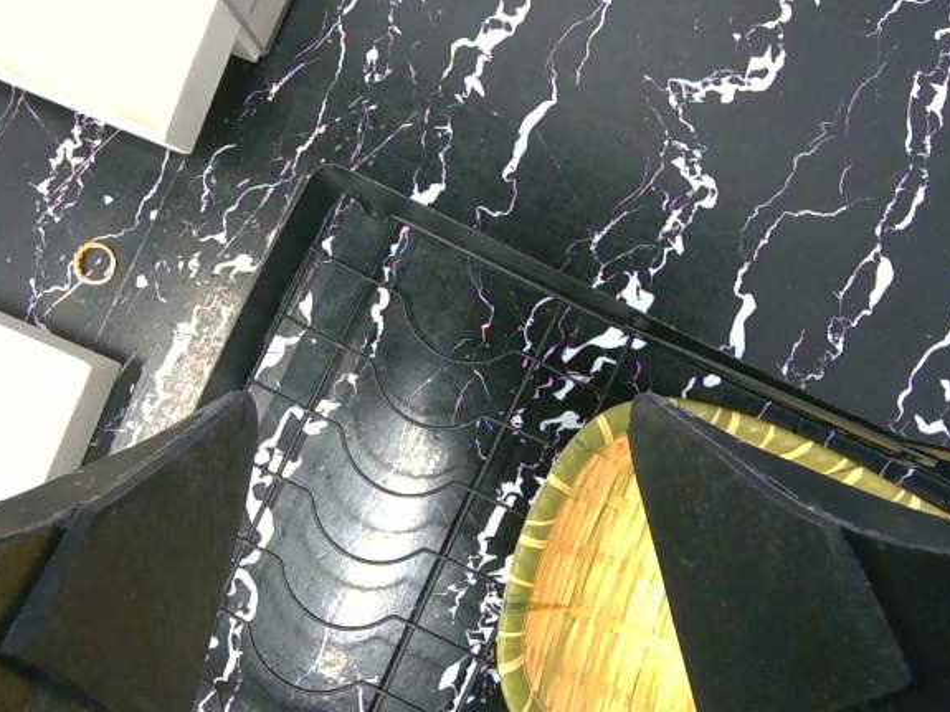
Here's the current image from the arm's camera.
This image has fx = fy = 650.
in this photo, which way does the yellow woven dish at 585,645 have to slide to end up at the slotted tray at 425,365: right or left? Left
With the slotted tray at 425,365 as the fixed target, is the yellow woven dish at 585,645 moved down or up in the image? Up
